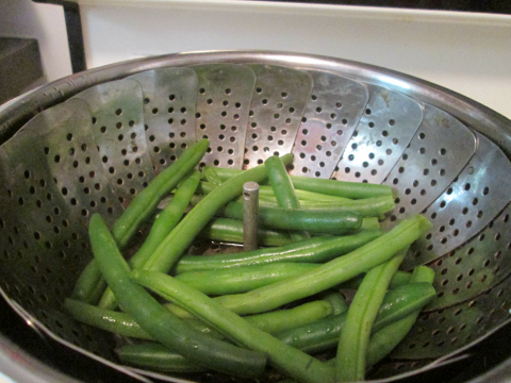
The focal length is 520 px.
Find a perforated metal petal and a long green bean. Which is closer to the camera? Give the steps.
Perforated metal petal: pixel (120, 135), depth ≈ 25.2 cm
Long green bean: pixel (330, 270), depth ≈ 20.1 cm
Comparison: 20.1 < 25.2
Answer: long green bean
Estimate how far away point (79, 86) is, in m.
0.238
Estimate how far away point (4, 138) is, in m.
0.207
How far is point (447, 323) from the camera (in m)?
0.202
